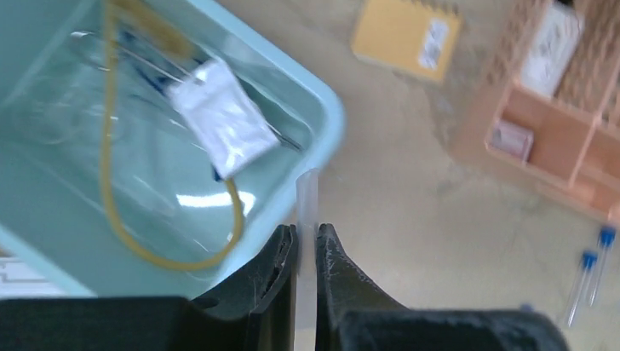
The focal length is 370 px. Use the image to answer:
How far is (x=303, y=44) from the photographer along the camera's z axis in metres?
0.393

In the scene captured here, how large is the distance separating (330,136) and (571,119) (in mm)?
230

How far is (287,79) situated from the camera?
0.260 meters

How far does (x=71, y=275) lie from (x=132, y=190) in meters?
0.133

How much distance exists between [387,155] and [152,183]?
9.77 inches

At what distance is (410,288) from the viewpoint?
387mm

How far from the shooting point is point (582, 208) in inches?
13.64

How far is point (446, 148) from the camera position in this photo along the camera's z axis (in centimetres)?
39.0

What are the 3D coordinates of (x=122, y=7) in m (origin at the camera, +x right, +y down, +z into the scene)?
(-0.171, -0.153, 0.337)

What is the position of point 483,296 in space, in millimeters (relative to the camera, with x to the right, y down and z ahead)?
(188, 130, 386)

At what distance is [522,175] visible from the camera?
12.86 inches

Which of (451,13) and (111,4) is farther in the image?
(451,13)

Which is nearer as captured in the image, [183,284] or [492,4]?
[183,284]

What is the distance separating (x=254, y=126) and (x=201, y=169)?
0.093 m

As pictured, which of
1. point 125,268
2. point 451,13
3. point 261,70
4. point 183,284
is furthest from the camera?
point 451,13

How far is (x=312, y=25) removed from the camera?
0.394m

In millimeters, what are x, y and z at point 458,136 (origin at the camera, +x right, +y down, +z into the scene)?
(158, -41, 379)

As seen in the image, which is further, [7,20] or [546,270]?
[546,270]

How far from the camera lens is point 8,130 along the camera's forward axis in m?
0.351

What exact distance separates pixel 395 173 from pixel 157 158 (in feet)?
0.823

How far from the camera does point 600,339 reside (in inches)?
15.10

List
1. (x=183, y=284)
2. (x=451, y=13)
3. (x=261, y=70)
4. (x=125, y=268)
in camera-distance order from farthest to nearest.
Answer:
(x=451, y=13) > (x=183, y=284) > (x=125, y=268) > (x=261, y=70)

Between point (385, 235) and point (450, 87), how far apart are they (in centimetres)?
17.6
